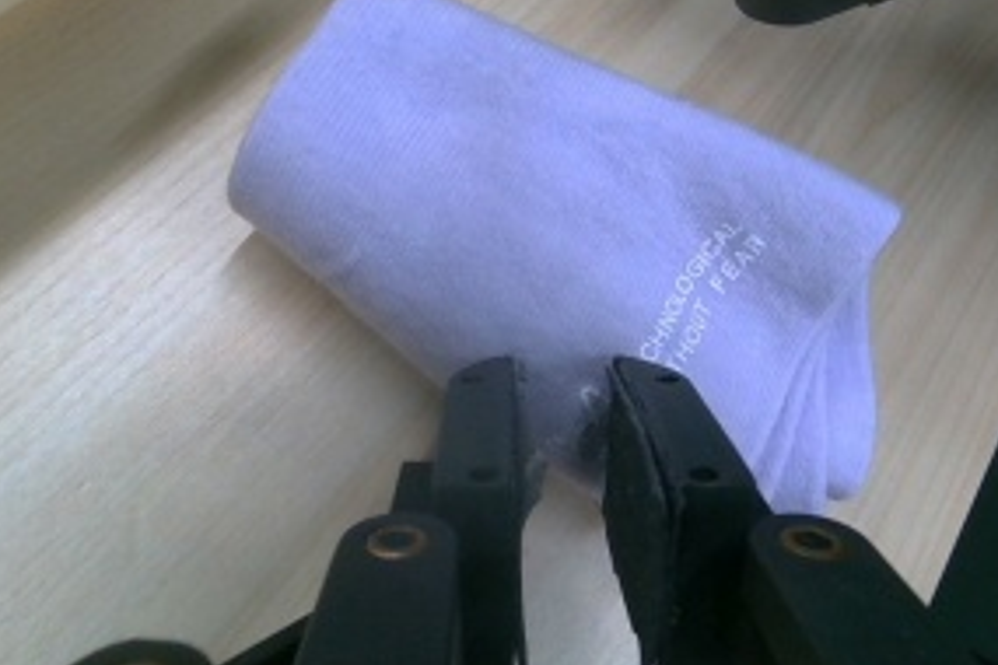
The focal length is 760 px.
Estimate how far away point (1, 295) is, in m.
0.10
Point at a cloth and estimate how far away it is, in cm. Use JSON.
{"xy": [534, 211], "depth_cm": 10.5}
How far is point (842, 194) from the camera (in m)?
0.09
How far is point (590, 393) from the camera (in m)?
0.09
